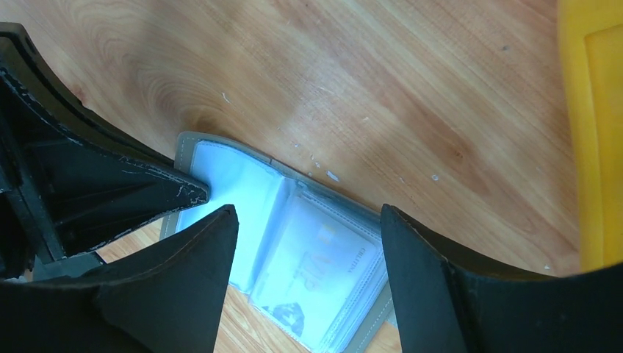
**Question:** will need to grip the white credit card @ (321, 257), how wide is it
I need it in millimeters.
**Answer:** 52 mm.

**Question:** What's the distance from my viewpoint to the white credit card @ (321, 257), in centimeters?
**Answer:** 18 cm.

